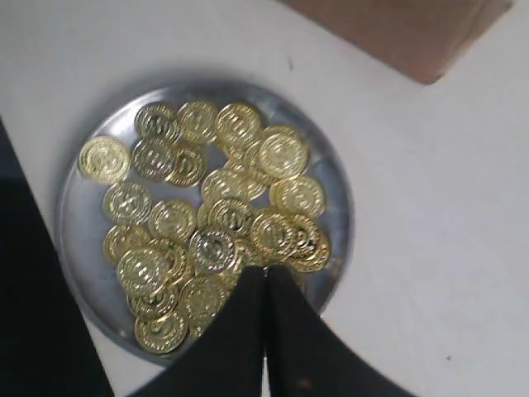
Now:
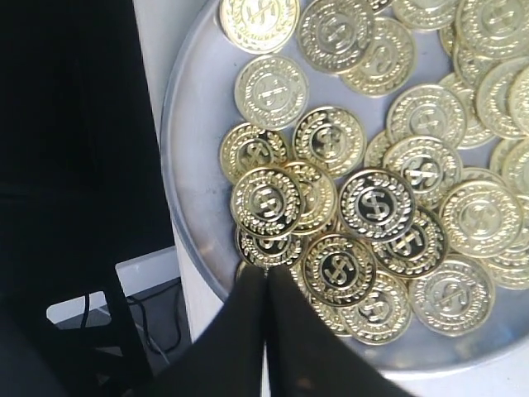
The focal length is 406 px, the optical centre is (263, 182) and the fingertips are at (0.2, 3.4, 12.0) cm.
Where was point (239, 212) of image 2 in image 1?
[124, 283]
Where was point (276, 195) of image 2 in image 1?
[146, 264]
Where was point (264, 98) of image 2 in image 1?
[122, 207]
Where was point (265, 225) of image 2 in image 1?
[144, 286]
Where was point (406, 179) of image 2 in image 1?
[224, 226]
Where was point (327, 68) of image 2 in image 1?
[157, 178]
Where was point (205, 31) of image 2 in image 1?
[73, 180]
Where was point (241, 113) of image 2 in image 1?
[110, 221]
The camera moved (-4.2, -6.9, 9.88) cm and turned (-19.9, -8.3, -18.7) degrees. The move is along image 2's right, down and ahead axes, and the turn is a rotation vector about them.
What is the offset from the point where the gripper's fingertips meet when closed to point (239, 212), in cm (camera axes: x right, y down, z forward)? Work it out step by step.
In image 1: (124, 283)
Lens distortion: small
Without the rotation = (124, 283) rotated by (19.9, 8.3, 18.7) degrees = (186, 103)
Disparity in y = 103 − 212 = -109 px
Pixels from centre = 103 − 182 = -79 px
Depth = (focal length × move down − pixels from centre × move ahead) ÷ disparity = (406 × (-6.9) − (-79) × 9.88) ÷ (-109) = (-2801.4 − (-780.52)) ÷ (-109) = -2020.88 ÷ (-109) = 18.5 cm
Right of the camera = (x − centre x) × depth ÷ focal length = (239 − 263) × 18.5 ÷ 406 = -1.1 cm
Down from the camera = (y − centre y) × depth ÷ focal length = (212 − 182) × 18.5 ÷ 406 = 1.4 cm
From the fingertips = (right, down, depth) − fingertips = (-1.1, 1.4, 18.5) − (0.2, 3.4, 12.0) = (-1.3, -2.0, 6.5) cm
Between the fingers? no
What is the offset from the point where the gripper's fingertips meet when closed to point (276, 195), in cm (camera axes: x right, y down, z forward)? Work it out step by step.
In image 1: (146, 264)
Lens distortion: small
Without the rotation = (146, 264) rotated by (19.9, 8.3, 18.7) degrees = (210, 92)
Disparity in y = 92 − 195 = -103 px
Pixels from centre = 92 − 182 = -90 px
Depth = (focal length × move down − pixels from centre × move ahead) ÷ disparity = (406 × (-6.9) − (-90) × 9.88) ÷ (-103) = (-2801.4 − (-889.2)) ÷ (-103) = -1912.2 ÷ (-103) = 18.6 cm
Right of the camera = (x − centre x) × depth ÷ focal length = (276 − 263) × 18.6 ÷ 406 = 0.6 cm
Down from the camera = (y − centre y) × depth ÷ focal length = (195 − 182) × 18.6 ÷ 406 = 0.6 cm
From the fingertips = (right, down, depth) − fingertips = (0.6, 0.6, 18.6) − (0.2, 3.4, 12.0) = (0.4, -2.8, 6.6) cm
Between the fingers? no
